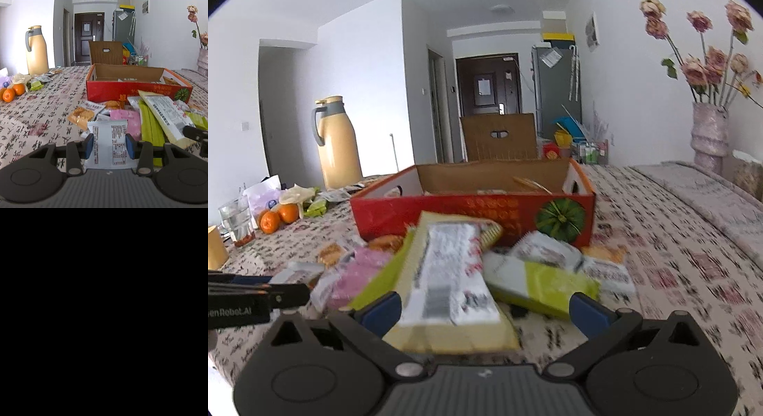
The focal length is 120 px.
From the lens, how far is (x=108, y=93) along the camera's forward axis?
31.6cm

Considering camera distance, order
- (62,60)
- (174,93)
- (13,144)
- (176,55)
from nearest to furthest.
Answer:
(13,144) → (174,93) → (176,55) → (62,60)

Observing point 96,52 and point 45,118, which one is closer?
point 45,118

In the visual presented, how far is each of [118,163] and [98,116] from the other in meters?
0.153

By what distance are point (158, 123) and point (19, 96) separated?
0.482m

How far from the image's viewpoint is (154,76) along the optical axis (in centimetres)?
51.3

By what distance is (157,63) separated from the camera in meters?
1.678

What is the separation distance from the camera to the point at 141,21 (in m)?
2.115

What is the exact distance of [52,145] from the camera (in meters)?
0.089

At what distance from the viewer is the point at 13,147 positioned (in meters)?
0.185

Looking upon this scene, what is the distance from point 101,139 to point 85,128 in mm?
112

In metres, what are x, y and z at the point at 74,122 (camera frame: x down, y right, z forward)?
(0.042, -0.068, 0.263)

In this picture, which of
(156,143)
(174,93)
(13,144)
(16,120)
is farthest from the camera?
(174,93)

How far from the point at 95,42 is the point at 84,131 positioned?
3.940ft

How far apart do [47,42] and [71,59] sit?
1777 mm

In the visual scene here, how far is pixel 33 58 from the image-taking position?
1.863 ft

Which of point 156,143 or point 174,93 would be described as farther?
point 174,93

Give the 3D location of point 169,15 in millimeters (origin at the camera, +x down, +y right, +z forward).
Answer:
(-1201, 847, 1084)

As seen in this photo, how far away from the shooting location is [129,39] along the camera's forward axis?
9.166ft

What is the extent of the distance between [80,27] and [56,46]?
2.127 metres

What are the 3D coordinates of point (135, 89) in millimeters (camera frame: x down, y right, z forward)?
(-40, 81, 305)

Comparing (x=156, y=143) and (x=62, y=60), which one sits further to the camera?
(x=62, y=60)

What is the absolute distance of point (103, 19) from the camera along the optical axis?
3.870 m
